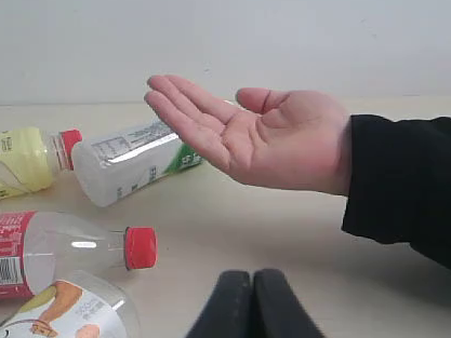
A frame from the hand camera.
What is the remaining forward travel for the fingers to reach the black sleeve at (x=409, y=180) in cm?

About 19 cm.

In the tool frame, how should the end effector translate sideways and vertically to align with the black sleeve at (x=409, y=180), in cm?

Right by 10 cm; down by 5 cm.

